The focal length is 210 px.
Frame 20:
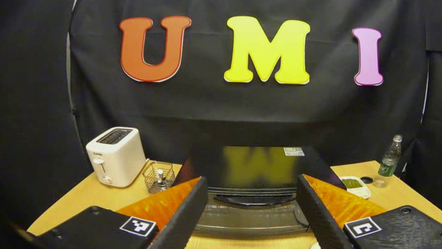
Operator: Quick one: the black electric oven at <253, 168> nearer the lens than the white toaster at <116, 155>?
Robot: Yes
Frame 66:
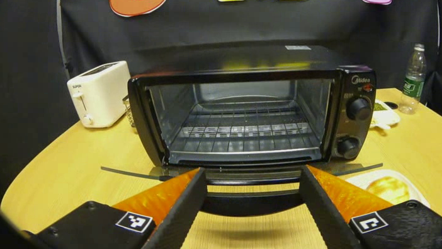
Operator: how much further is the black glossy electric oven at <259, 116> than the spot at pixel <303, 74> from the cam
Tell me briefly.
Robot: By about 203 mm.
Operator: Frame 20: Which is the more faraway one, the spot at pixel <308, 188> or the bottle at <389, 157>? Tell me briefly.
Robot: The bottle at <389, 157>.
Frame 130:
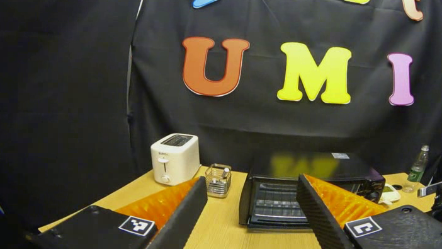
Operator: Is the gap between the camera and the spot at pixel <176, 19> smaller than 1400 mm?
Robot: Yes
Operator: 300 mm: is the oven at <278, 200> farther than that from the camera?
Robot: Yes
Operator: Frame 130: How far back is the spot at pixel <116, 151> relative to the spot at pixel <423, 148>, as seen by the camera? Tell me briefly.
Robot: 498 mm.
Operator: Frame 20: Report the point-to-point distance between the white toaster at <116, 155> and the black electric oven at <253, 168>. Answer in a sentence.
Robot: The distance is about 368 mm.
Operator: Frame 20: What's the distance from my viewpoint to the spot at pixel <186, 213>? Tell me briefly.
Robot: Roughly 109 mm from the viewpoint.
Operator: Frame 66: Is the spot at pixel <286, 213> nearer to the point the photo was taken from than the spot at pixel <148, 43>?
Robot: Yes
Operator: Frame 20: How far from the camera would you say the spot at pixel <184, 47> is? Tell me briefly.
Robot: Maybe 666 mm.
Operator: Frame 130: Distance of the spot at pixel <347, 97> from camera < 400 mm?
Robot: No
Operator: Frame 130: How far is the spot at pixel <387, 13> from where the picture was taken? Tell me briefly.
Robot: 557 mm from the camera.
